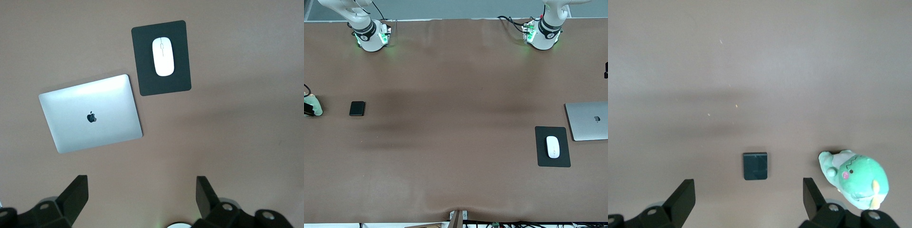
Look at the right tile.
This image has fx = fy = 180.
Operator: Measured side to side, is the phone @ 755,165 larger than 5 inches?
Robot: no
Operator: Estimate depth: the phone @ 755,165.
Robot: 21.4 inches from the camera.
